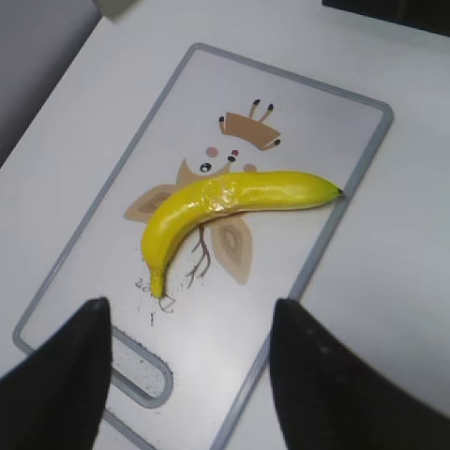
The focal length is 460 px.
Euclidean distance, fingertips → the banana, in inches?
11.1 inches.
